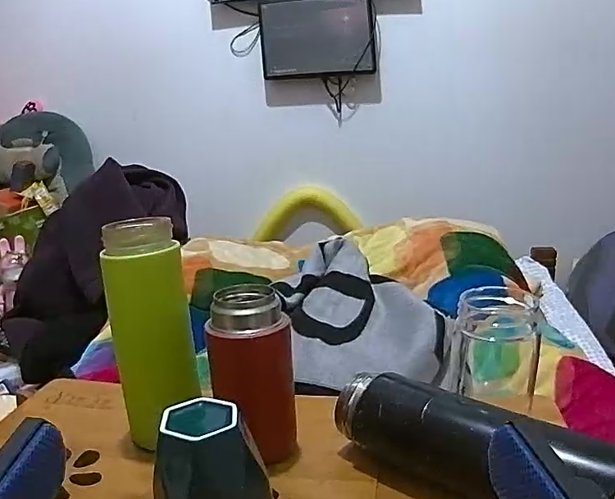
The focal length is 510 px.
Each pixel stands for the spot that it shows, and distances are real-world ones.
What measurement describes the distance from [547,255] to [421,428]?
1133 millimetres

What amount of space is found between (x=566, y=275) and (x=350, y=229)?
902mm

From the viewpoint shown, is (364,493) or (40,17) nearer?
(364,493)

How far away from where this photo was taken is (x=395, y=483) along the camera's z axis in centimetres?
32.8

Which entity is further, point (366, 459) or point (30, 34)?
point (30, 34)

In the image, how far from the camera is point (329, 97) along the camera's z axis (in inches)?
71.23

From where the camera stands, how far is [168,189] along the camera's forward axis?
1.222 metres

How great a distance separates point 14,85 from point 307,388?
207.8 centimetres

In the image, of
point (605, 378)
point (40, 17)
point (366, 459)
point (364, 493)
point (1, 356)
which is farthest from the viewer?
point (40, 17)

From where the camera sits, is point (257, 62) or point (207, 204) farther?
point (207, 204)

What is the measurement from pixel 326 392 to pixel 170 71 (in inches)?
64.19

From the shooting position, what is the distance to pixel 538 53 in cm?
164.8

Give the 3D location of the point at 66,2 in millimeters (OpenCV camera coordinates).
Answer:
(-992, -1070, 1792)

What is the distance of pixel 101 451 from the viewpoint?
37.4 cm

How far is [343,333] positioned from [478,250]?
473 millimetres

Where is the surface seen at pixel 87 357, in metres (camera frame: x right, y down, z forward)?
(-0.347, 0.168, 0.735)

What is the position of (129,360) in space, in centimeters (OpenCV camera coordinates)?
(-13.4, 8.4, 36.2)

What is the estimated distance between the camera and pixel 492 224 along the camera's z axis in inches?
73.09

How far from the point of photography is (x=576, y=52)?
161.9 cm

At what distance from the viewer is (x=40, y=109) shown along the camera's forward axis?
1.939 meters

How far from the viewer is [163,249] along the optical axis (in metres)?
0.353

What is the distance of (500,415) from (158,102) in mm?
1872

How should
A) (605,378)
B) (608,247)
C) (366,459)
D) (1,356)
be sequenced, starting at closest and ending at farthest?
(366,459)
(605,378)
(1,356)
(608,247)
